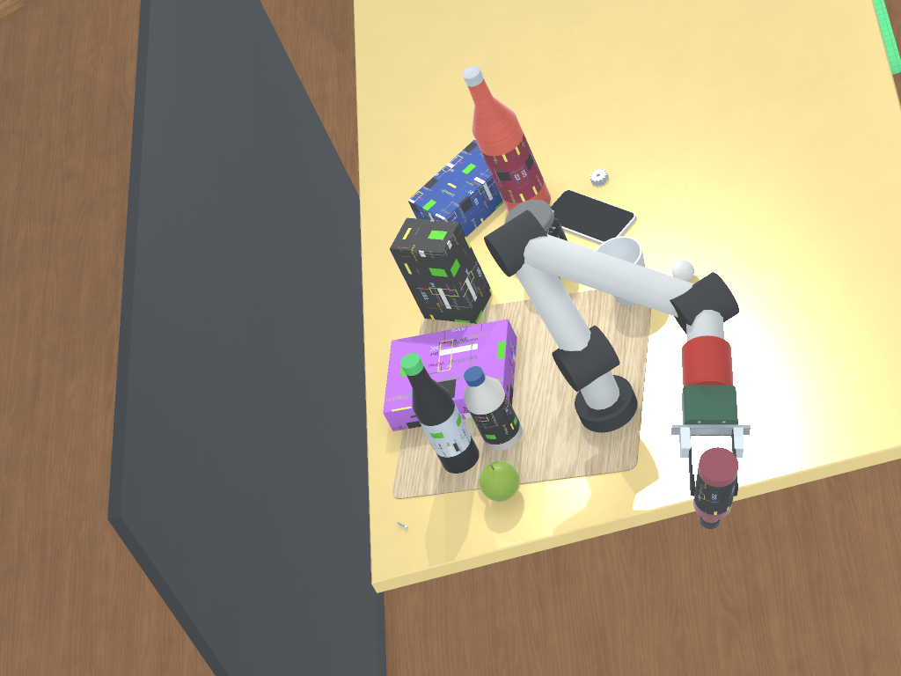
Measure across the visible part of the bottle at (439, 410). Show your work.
Real size ≈ 5.9 cm
Edges: (419, 421), (454, 403)
Apparent size = √((454 − 419)² + (421 − 403)²) = 39 px
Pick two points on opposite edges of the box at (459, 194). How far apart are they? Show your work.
Real size ≈ 11.2 cm
Edges: (439, 172), (483, 220)
Apparent size = √((483 − 439)² + (220 − 172)²) = 65 px
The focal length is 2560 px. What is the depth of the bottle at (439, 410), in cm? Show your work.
Depth = focal length × real size ÷ apparent size = 2560 × 5.9 ÷ 39 = 387.3 cm
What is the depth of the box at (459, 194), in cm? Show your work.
Depth = focal length × real size ÷ apparent size = 2560 × 11.2 ÷ 65 = 441.1 cm
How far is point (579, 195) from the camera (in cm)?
423.9
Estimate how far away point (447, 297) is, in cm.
409.9
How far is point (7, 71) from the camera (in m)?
6.61
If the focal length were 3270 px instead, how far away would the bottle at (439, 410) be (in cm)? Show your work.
Depth = focal length × real size ÷ apparent size = 3270 × 5.9 ÷ 39 = 494.7 cm
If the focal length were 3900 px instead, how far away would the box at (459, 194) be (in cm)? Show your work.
Depth = focal length × real size ÷ apparent size = 3900 × 11.2 ÷ 65 = 672.0 cm
